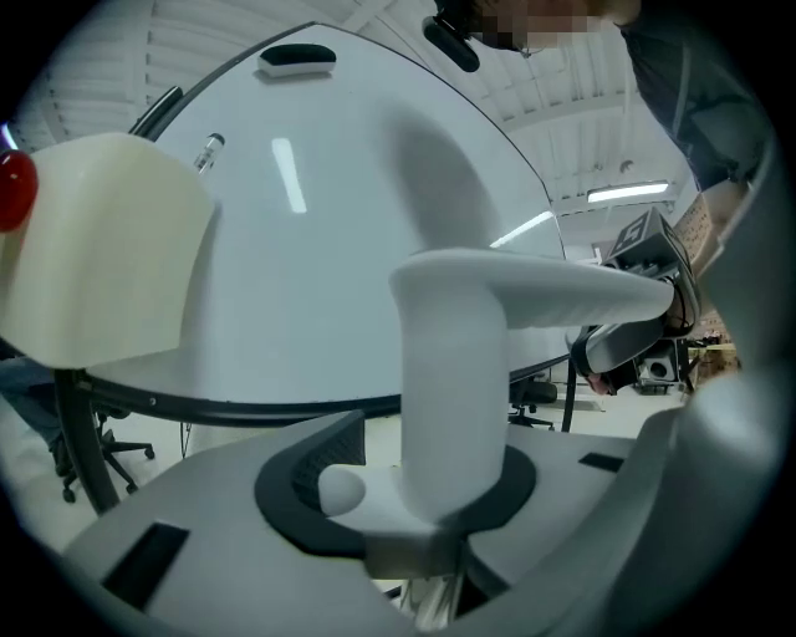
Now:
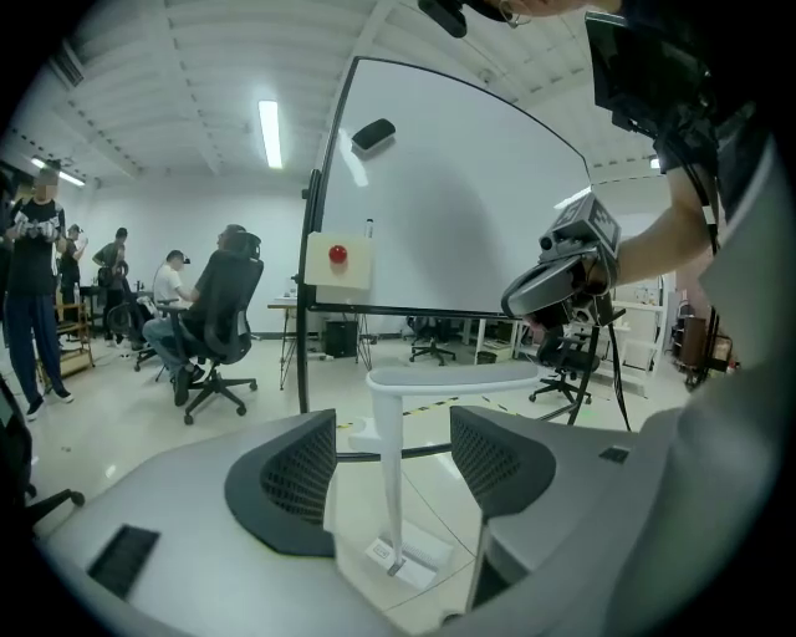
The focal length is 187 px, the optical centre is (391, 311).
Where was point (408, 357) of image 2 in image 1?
hidden
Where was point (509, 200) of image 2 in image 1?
[494, 197]
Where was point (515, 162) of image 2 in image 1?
[492, 158]
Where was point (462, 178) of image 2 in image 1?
[432, 145]
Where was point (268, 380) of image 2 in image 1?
[167, 445]
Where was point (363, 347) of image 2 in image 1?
hidden
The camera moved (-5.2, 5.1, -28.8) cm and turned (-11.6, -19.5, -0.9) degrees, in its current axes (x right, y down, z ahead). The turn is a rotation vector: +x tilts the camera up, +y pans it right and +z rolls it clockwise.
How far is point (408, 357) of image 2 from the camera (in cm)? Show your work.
Same point in image 1: hidden, so can't triangulate
Depth by eye ~ 258.7 cm
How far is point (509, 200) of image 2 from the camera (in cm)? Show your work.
Same point in image 1: (494, 197)
Lens distortion: too large to triangulate
Depth by eye ~ 47.6 cm
